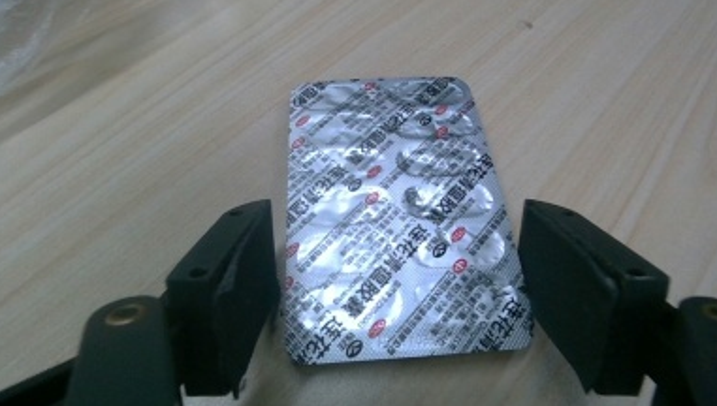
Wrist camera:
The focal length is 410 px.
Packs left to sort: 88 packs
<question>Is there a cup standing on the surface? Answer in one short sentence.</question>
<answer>No, there is no cup in view.</answer>
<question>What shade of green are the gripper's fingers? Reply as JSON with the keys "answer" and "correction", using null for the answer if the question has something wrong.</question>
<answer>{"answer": null, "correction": "The gripper's fingers are black or very dark, not green."}</answer>
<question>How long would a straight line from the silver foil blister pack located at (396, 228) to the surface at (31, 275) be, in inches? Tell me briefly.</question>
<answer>Estimated: 4.0 inches.</answer>
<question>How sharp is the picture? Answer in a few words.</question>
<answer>Slightly soft and grainy.</answer>
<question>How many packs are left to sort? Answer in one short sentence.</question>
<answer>There are 88 packs left to sort.</answer>
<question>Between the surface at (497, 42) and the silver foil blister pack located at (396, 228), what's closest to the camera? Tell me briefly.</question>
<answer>Looks like the silver foil blister pack located at (396, 228).</answer>
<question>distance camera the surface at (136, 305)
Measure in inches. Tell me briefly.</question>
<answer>Around 2.6 inches.</answer>
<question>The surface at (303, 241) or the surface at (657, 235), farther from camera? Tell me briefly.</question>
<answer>Looks like the surface at (657, 235).</answer>
